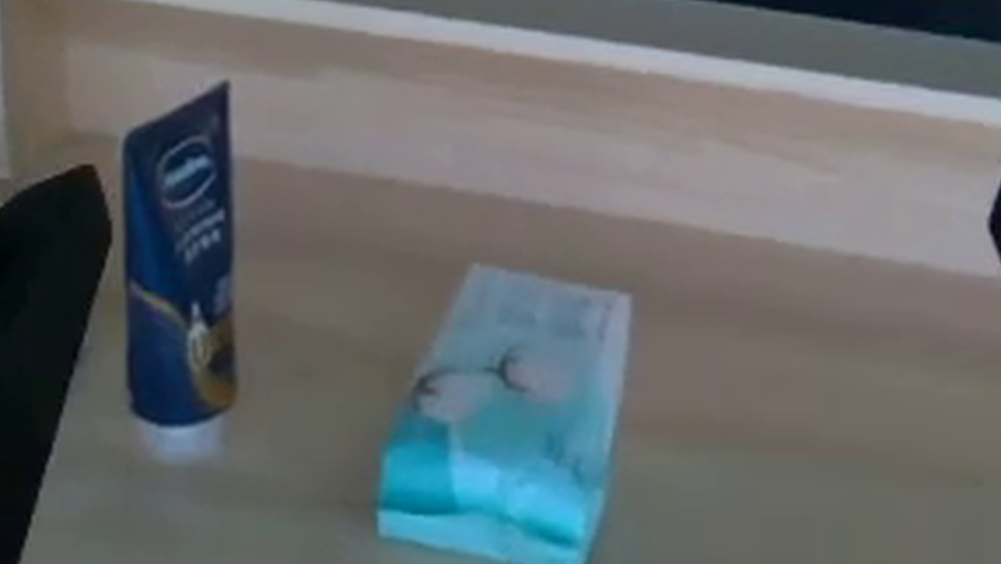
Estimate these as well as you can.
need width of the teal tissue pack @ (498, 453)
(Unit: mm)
101 mm
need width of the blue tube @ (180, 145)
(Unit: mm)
50 mm
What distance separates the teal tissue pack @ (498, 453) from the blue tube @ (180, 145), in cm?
20.2 cm
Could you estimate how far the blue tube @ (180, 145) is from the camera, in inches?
19.6 in
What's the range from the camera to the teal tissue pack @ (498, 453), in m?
0.534 m
